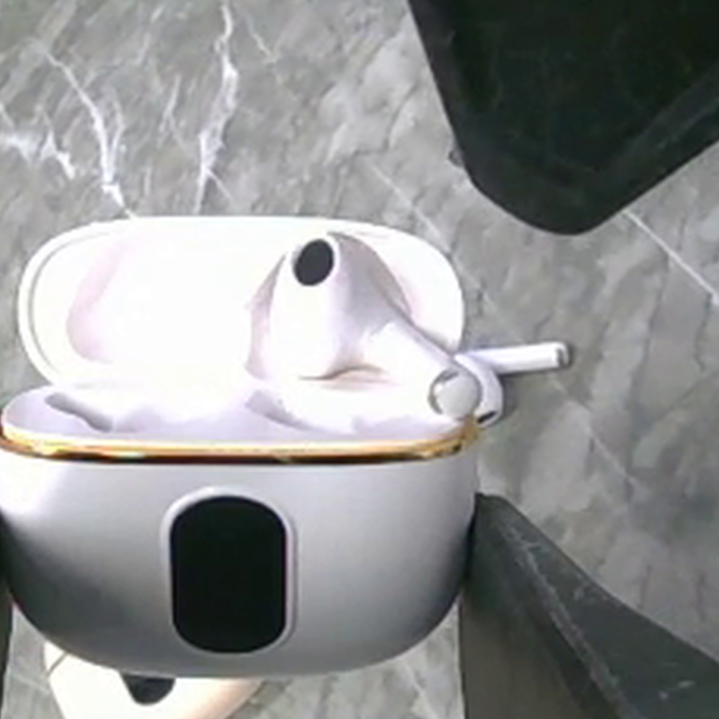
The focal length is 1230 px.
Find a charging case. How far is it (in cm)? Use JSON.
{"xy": [215, 519], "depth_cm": 12.8}
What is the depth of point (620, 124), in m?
0.102
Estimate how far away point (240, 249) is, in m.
0.148
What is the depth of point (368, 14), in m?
0.354
